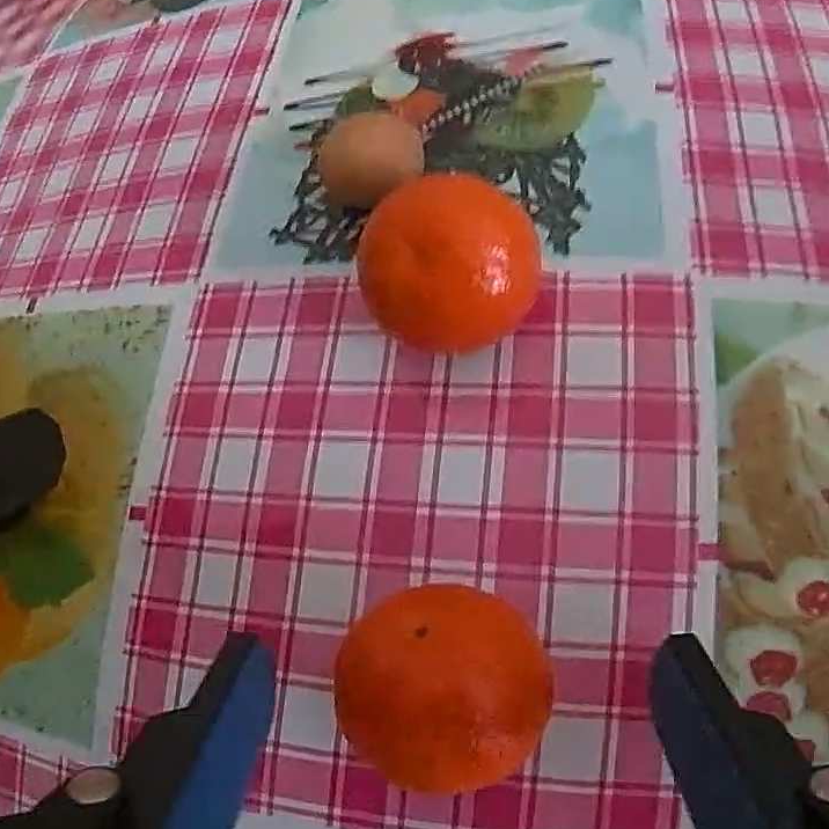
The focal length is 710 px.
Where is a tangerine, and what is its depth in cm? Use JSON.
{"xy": [444, 689], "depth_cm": 10.6}
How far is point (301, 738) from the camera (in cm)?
13.4
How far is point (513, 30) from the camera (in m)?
0.184
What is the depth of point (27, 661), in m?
0.151
